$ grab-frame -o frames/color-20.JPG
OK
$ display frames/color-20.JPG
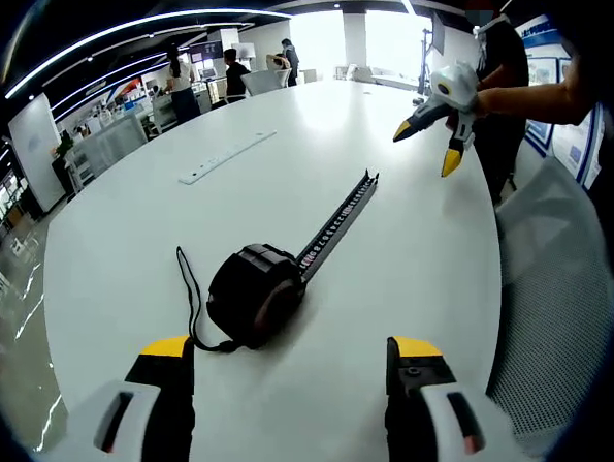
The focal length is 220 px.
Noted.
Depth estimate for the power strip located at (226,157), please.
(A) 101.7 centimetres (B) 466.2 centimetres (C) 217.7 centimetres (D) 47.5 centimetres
(D) 47.5 centimetres
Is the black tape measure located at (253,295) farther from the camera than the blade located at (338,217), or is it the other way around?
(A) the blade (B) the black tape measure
(A) the blade
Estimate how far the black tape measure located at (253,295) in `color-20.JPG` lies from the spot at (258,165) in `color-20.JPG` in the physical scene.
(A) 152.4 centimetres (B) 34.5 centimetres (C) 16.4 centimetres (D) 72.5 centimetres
(B) 34.5 centimetres
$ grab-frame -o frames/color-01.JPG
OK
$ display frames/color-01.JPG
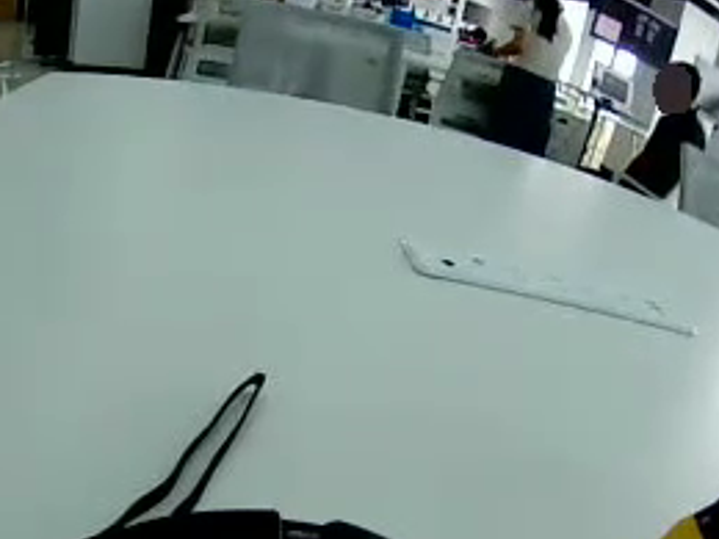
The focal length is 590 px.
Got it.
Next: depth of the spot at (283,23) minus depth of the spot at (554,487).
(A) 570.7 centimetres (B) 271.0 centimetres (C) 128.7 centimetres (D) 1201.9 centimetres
(C) 128.7 centimetres
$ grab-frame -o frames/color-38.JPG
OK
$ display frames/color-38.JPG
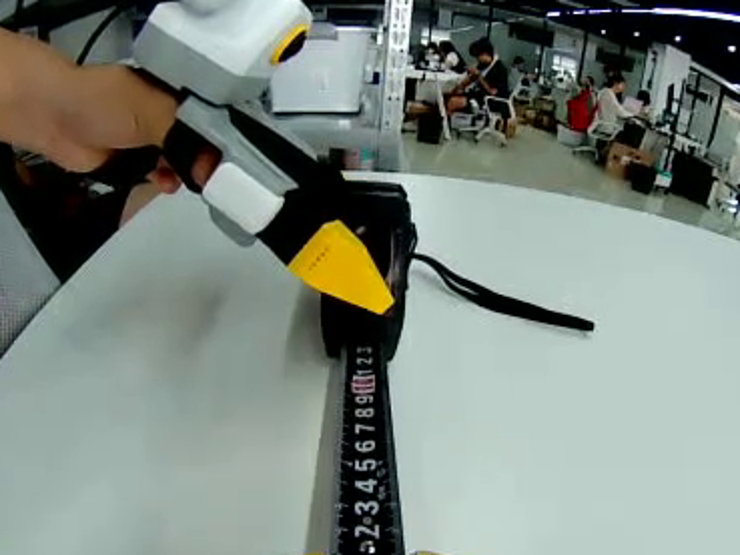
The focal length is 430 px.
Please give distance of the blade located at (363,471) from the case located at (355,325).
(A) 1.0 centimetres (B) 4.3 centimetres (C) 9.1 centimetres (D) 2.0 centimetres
(C) 9.1 centimetres
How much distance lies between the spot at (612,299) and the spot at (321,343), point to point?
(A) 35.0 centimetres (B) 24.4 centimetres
(B) 24.4 centimetres
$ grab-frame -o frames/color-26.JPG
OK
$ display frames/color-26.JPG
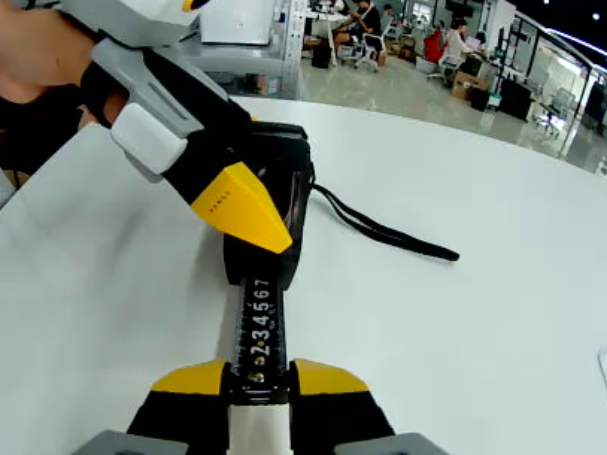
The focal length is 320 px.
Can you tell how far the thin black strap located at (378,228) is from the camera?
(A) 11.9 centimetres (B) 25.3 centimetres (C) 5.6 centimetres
(B) 25.3 centimetres
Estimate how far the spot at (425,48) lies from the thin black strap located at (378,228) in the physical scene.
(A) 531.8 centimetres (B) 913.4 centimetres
(A) 531.8 centimetres
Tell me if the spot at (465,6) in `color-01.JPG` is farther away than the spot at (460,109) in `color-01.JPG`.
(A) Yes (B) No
(A) Yes
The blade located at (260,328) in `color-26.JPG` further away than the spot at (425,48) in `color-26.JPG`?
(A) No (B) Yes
(A) No
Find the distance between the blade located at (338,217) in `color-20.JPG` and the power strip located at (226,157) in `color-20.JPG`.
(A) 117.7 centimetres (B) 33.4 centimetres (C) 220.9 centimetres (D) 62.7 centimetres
(B) 33.4 centimetres
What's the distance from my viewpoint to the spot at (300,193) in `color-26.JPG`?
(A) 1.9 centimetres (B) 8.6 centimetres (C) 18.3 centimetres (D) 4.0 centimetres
(C) 18.3 centimetres
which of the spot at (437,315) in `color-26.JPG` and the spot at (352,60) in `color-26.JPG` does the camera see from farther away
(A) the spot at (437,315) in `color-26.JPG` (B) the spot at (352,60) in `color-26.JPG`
(B) the spot at (352,60) in `color-26.JPG`
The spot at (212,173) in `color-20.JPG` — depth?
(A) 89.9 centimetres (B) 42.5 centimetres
(B) 42.5 centimetres
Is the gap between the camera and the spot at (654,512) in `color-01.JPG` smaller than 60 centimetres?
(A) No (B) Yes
(B) Yes
